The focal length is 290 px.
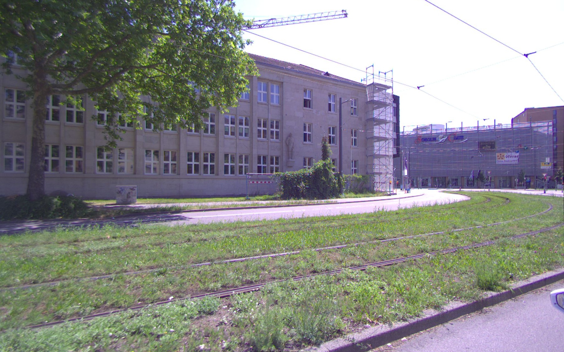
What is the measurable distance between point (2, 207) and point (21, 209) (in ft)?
2.08

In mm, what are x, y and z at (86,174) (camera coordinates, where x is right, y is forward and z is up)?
(-14474, 21162, 236)

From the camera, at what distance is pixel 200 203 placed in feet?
50.0

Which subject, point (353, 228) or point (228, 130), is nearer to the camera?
point (353, 228)

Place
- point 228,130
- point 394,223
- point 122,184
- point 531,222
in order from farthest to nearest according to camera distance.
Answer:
1. point 228,130
2. point 122,184
3. point 531,222
4. point 394,223

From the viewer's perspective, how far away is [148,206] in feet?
45.1

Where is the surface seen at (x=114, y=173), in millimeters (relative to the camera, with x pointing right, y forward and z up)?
(-12918, 22003, 328)

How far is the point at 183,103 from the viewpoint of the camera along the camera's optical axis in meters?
13.7

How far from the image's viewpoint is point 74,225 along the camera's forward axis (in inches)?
291

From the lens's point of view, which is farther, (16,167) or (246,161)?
(246,161)

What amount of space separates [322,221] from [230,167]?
25601mm

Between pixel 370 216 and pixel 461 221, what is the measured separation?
2.89m

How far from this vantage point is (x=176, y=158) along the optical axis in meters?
24.5

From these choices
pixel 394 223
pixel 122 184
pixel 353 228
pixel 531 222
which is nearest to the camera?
pixel 353 228

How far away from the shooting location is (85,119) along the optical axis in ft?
69.4

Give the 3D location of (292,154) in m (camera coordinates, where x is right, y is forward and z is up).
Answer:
(0.82, 29.85, 2.39)

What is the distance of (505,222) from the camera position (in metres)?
9.22

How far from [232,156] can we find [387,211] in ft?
75.4

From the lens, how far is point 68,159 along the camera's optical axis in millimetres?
22886

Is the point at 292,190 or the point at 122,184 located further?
the point at 292,190

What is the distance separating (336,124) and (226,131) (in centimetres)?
1272

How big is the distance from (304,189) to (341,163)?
414 inches

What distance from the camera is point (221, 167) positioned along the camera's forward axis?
2612 cm
